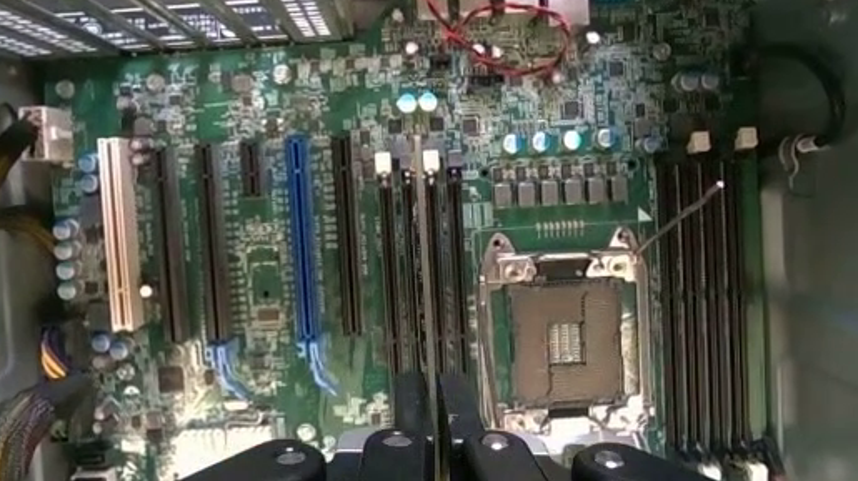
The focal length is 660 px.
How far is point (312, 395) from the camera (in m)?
0.304
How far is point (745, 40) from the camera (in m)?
0.294
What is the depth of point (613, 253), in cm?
29.6
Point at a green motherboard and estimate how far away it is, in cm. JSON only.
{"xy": [284, 222], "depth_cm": 30.2}
